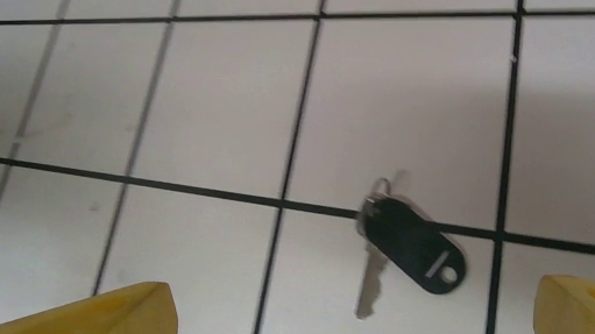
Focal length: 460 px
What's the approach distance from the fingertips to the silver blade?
7.8 cm
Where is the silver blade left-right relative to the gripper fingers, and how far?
0.9 cm right
